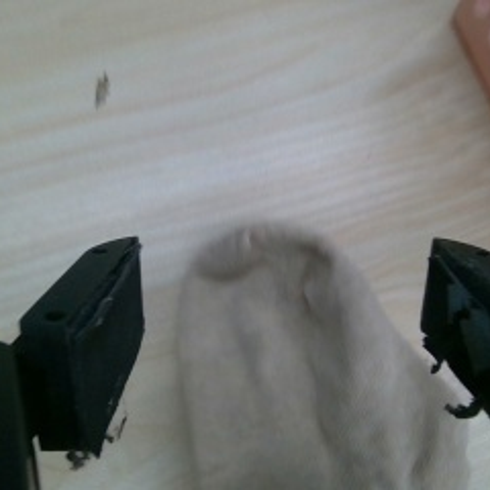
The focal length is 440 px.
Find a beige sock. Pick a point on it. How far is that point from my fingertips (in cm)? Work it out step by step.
Where the fingertips would meet: pixel (284, 274), depth ≈ 11.4 cm
Beige sock: pixel (317, 399), depth ≈ 16.8 cm
Ahead = object depth - fingertip depth = 16.8 - 11.4 = 5.4 cm
Right of the fingertips ≈ 1.7 cm
Down from the fingertips ≈ 5.1 cm
Total distance = √(ahead² + right² + down²) = √(5.4² + 1.7² + 5.1²) = 7.6 cm
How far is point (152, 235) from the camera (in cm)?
18.0
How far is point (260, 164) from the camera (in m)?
0.190
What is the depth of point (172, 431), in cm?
16.4
